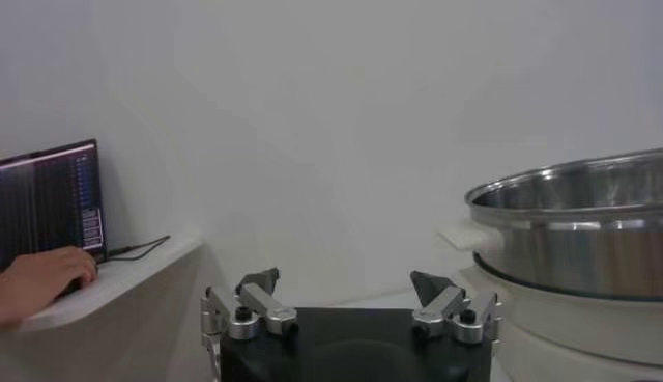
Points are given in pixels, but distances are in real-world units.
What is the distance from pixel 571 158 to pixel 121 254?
92.0 centimetres

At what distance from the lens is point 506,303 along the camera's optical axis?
0.356 meters

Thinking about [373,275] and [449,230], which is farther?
[373,275]

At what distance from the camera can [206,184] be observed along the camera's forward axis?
2.352ft

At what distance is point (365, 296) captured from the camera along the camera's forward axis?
2.368 feet

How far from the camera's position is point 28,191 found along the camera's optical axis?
2.292ft

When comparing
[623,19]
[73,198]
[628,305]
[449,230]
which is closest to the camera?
[628,305]

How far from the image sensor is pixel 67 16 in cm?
68.5

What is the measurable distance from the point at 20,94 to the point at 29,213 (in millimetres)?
253

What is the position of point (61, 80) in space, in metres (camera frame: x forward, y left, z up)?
(0.708, 0.570, 0.234)

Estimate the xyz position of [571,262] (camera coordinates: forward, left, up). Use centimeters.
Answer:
(28.6, -20.2, -5.9)

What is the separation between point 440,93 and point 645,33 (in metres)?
0.360

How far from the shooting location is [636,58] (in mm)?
604

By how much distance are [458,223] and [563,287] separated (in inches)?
4.94

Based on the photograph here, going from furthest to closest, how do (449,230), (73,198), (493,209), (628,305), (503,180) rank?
1. (73,198)
2. (503,180)
3. (449,230)
4. (493,209)
5. (628,305)

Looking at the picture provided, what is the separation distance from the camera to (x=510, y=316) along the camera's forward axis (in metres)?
0.356

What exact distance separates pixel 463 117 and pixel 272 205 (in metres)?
0.417

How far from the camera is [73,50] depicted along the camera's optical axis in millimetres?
696

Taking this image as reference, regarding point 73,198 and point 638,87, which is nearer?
point 638,87

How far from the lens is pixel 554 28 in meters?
0.608

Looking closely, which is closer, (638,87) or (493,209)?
(493,209)

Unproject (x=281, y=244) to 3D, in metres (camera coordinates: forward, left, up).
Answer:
(0.724, 0.110, -0.110)

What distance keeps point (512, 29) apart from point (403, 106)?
0.770ft
